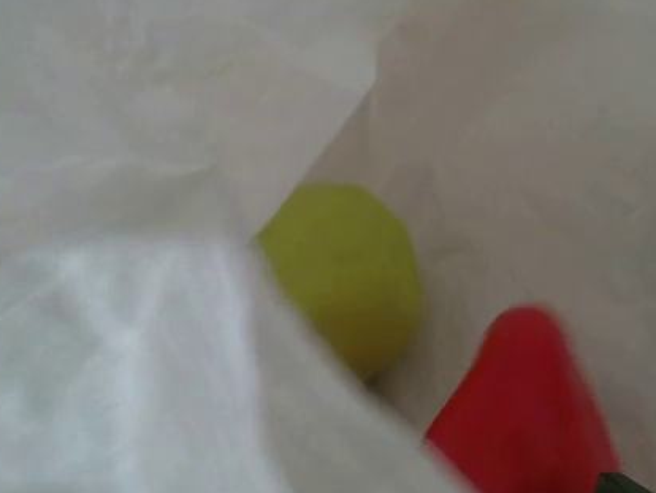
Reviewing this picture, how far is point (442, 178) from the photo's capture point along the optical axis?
0.690ft

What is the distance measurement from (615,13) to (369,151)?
0.296 ft

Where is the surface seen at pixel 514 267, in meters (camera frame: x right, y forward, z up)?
(0.055, 0.184, -0.006)

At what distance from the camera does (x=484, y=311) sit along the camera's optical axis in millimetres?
183

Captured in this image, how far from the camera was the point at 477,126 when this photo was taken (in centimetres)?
21.2

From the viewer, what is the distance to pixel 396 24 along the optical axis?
252 mm

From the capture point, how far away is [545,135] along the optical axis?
0.20 metres

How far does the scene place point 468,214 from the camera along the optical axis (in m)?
0.20

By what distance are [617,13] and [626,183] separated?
0.202 feet

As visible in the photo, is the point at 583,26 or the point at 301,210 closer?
the point at 301,210

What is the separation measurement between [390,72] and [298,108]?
0.04 m

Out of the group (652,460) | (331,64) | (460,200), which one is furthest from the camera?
(331,64)

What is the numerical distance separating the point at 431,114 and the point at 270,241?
0.288 feet

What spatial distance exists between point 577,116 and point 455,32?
2.49 inches

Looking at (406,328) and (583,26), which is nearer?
(406,328)

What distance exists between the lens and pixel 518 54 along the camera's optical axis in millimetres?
215

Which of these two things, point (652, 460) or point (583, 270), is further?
point (583, 270)

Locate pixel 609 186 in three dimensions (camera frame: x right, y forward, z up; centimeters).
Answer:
(8.1, 18.0, 1.7)

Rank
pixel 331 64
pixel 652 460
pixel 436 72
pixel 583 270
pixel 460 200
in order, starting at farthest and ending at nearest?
1. pixel 331 64
2. pixel 436 72
3. pixel 460 200
4. pixel 583 270
5. pixel 652 460

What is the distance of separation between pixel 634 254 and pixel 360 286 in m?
0.07

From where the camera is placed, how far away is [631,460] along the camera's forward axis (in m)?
0.15

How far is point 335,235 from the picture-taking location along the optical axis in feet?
0.55

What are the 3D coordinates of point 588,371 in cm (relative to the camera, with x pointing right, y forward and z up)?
(6.8, 16.1, -3.3)
